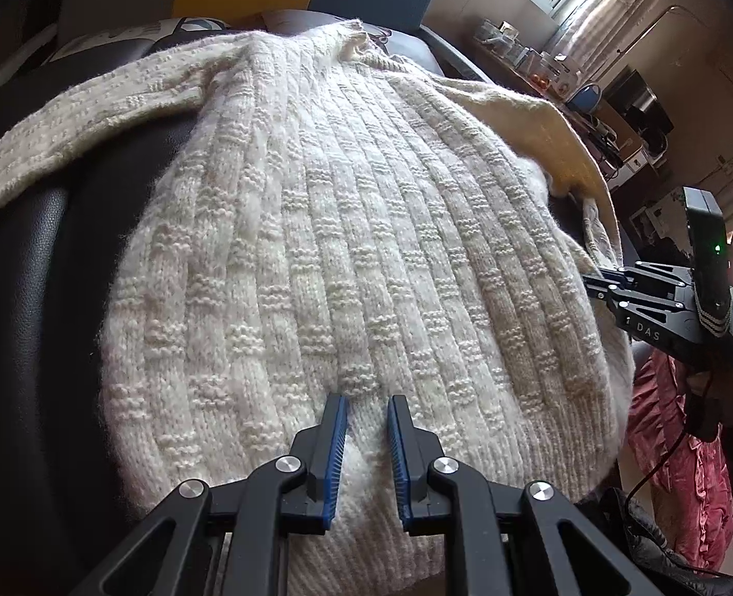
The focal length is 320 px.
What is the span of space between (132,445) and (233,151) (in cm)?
12.9

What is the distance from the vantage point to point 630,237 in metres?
1.896

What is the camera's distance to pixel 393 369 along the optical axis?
128 mm

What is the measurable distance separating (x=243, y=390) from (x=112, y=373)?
0.170 feet

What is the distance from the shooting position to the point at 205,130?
12.7cm

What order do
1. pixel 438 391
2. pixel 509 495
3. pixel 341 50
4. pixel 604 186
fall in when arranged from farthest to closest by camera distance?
1. pixel 604 186
2. pixel 341 50
3. pixel 438 391
4. pixel 509 495

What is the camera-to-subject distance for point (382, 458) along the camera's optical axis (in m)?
0.111

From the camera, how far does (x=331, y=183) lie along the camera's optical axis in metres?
0.161

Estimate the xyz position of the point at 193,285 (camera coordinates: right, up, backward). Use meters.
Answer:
(-0.065, 0.006, -0.107)

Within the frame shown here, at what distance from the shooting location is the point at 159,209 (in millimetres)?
109

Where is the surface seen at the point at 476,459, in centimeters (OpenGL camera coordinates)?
(5.0, -7.2, -12.3)

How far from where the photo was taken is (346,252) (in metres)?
0.144

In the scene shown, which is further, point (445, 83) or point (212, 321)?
point (445, 83)

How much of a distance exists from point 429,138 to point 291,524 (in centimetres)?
23.8

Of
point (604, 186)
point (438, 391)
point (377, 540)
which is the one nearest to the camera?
point (377, 540)

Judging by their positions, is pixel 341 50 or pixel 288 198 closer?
pixel 288 198

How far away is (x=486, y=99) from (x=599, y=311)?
0.928 feet

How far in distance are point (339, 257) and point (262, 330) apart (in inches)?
1.91

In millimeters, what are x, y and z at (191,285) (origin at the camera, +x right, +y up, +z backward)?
(-66, 6, -106)

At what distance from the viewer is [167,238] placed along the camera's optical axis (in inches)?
4.14

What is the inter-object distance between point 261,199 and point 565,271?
164 mm

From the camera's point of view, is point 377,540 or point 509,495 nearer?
point 509,495

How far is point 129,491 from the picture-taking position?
73mm
